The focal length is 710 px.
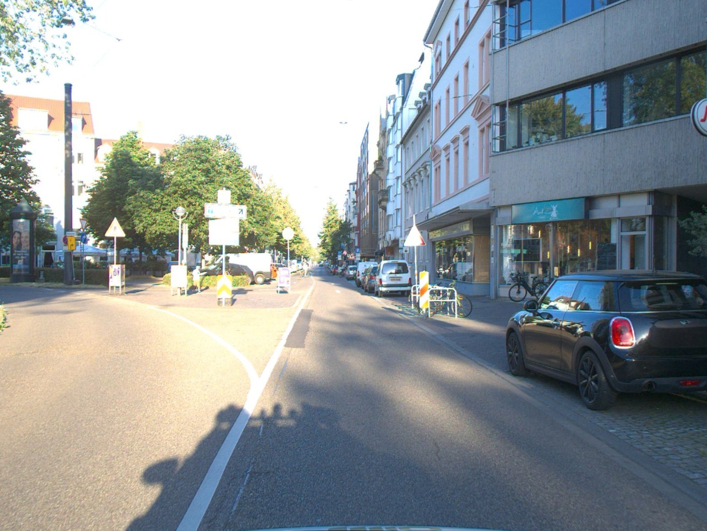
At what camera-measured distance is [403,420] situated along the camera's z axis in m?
7.20

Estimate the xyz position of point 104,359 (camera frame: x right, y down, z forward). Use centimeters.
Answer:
(-412, 148, 1175)

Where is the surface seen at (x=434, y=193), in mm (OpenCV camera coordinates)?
(5236, -4458, 46186)

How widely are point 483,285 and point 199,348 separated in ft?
74.0

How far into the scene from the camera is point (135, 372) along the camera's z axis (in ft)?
33.5

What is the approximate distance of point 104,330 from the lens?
1680cm

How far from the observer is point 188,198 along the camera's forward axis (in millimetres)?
46644

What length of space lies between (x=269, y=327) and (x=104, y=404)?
31.4ft

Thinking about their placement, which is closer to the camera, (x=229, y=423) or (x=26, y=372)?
(x=229, y=423)

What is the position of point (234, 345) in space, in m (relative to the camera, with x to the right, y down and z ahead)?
(-2.26, 1.45, 13.60)

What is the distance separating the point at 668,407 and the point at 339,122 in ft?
97.0

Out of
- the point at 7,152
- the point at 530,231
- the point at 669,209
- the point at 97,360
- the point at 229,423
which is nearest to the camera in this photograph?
the point at 229,423

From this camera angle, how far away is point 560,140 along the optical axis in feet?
87.0

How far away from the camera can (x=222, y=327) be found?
17.4 meters

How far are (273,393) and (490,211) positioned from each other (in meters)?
23.0

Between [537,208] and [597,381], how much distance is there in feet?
64.5

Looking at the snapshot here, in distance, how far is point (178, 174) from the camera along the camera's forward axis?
46.3m

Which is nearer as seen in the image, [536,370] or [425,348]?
[536,370]

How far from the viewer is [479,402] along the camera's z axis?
26.7 ft

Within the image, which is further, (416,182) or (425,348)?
(416,182)

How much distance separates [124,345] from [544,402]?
27.9 ft

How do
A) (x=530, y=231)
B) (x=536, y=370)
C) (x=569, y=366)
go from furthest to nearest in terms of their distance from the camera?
1. (x=530, y=231)
2. (x=536, y=370)
3. (x=569, y=366)

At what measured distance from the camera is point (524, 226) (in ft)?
94.8
